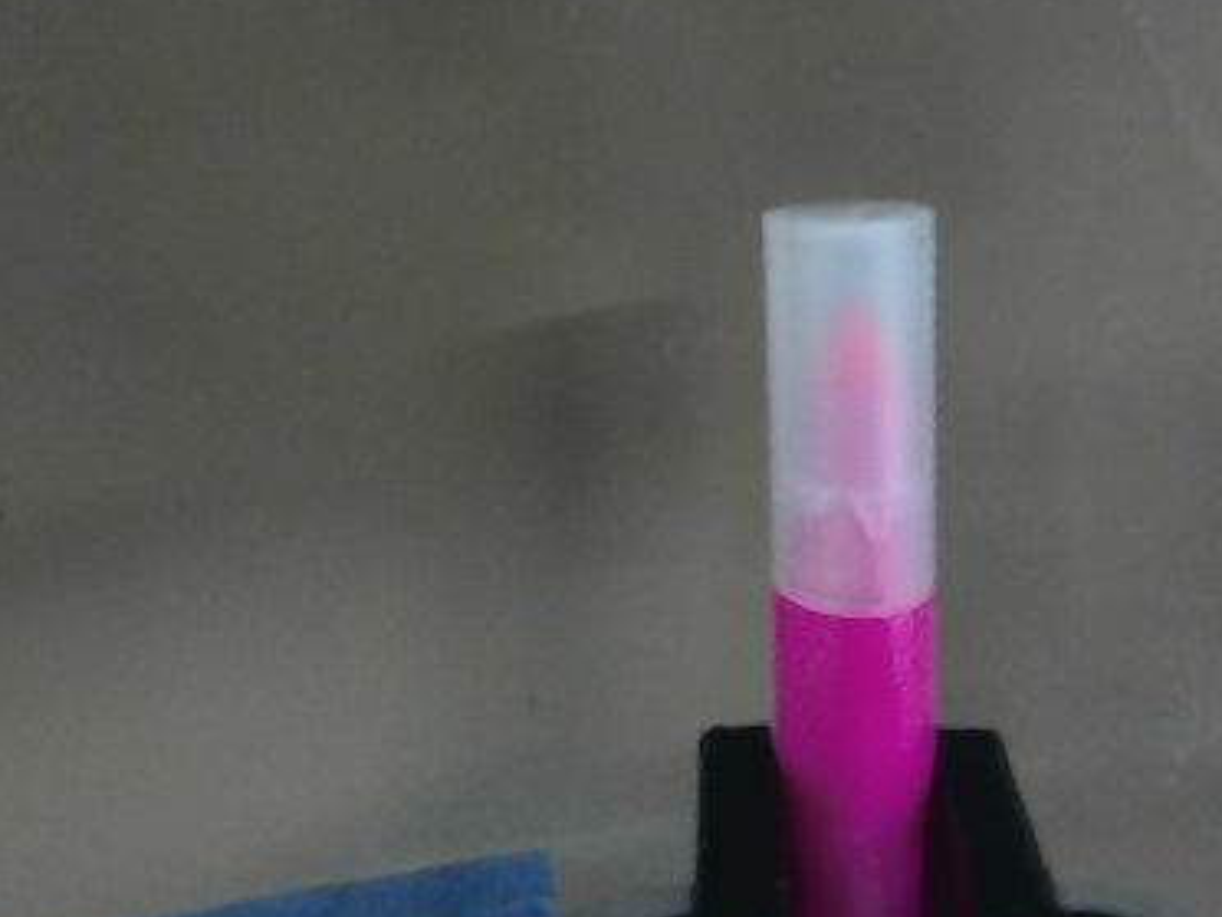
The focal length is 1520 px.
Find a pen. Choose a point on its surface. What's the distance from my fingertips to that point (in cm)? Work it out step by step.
Where the fingertips would meet: pixel (849, 820), depth: about 16.0 cm
Pen: pixel (849, 267), depth: about 13.7 cm
Forward = object depth - fingertip depth = 13.7 - 16.0 = -2.3 cm
Right of the fingertips: about -0.2 cm
Down from the fingertips: about -5.8 cm
Straight-line distance = sqrt(forward^2 + right^2 + down^2) = sqrt((-2.3)^2 + (-0.2)^2 + (-5.8)^2) = 6.2 cm
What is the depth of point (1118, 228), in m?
0.166
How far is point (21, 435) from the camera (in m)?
0.173
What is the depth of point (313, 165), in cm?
16.6
